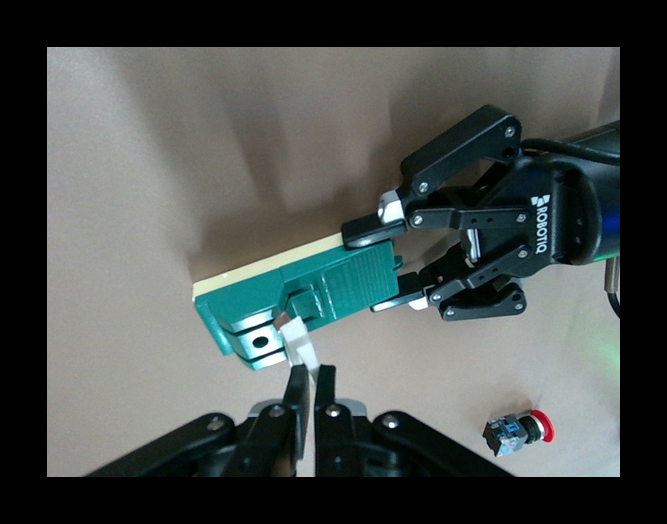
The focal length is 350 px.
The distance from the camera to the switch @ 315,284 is 0.201 m.
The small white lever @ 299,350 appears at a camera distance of 0.153 m.
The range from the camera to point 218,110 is 0.166 m.
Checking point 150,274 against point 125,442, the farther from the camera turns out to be point 125,442.
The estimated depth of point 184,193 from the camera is 0.182 m.
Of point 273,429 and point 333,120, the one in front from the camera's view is point 273,429.
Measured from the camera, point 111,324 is 0.208 m away.
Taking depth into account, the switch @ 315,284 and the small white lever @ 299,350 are 0.055 m apart.
